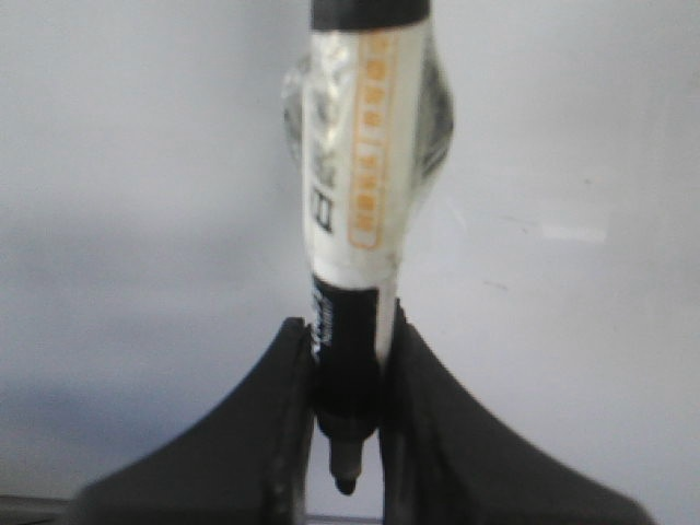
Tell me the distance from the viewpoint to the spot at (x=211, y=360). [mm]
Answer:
about 192 mm
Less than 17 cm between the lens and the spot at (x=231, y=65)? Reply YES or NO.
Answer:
YES
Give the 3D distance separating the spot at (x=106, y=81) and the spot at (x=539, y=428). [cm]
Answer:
about 18.7 cm
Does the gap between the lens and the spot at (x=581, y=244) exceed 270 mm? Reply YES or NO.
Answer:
NO
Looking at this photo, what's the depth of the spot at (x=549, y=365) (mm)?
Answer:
about 184 mm
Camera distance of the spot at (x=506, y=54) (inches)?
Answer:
about 4.8 in
